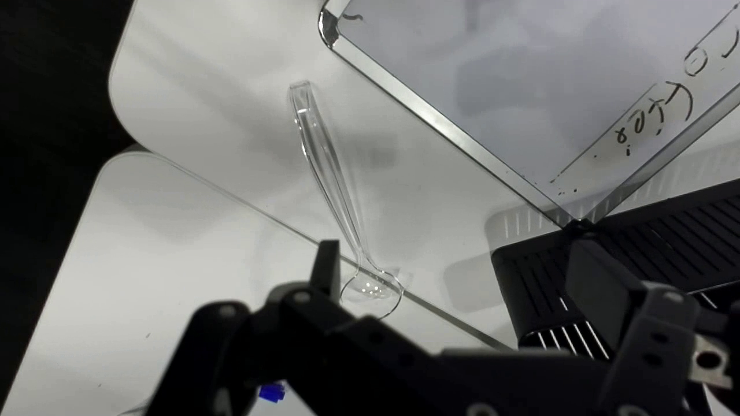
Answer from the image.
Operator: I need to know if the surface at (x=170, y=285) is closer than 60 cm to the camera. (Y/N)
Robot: Y
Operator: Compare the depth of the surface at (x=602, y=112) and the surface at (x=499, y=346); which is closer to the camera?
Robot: the surface at (x=602, y=112)
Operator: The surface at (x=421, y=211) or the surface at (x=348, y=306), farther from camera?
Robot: the surface at (x=348, y=306)
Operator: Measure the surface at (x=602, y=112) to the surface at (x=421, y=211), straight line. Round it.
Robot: 16 cm
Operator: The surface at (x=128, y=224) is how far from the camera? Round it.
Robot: 40 cm
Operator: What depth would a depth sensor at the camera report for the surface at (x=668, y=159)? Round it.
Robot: 35 cm
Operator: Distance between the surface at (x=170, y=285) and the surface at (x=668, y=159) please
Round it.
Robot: 47 cm
